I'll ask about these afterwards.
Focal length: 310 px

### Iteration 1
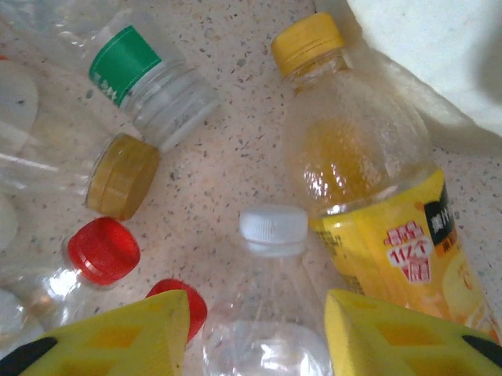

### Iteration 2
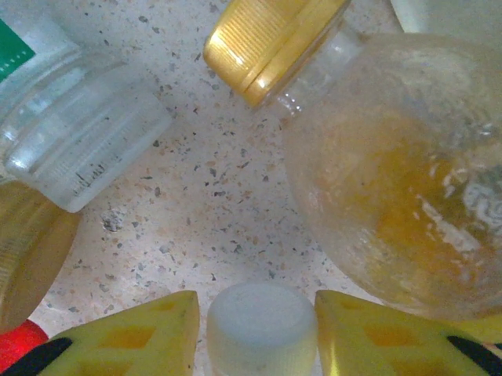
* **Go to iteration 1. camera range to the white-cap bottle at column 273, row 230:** 13.2 centimetres
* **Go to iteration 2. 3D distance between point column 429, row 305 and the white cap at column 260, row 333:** 4.1 centimetres
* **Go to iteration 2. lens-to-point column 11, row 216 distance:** 7.5 centimetres
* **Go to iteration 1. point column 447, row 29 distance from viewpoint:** 10.2 centimetres
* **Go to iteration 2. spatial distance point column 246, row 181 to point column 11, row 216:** 6.8 centimetres
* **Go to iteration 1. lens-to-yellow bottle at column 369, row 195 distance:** 12.1 centimetres
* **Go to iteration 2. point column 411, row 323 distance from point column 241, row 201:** 6.5 centimetres
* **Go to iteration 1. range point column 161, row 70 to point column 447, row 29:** 10.8 centimetres
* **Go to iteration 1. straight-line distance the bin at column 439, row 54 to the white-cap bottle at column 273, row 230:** 9.3 centimetres
